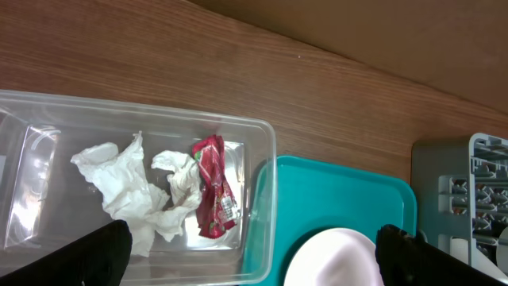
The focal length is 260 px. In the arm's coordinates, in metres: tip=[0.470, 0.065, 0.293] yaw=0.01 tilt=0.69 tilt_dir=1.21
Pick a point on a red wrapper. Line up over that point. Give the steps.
Red wrapper: pixel (217, 210)
Where the gripper would land: (198, 201)
Offset right in the picture ≈ 0.025 m
Offset up in the picture ≈ -0.011 m
Picture right, in the arm's axes = (cos(yaw), sin(yaw)) = (cos(0.01), sin(0.01)) = (1.000, 0.010)
Picture up, in the arm's axes = (-sin(yaw), cos(yaw)) = (-0.010, 1.000)
Move = offset right * picture right + offset up * picture up = 0.025 * (1.000, 0.010) + (-0.011) * (-0.010, 1.000) = (0.025, -0.011) m
New position = tip + move = (0.470, 0.065) + (0.025, -0.011) = (0.495, 0.054) m
Distance to move = sqrt(0.025^2 + (-0.011)^2) = 0.027 m
Already lined up (within 0.02 m)? 0.027 >= 0.02, so no
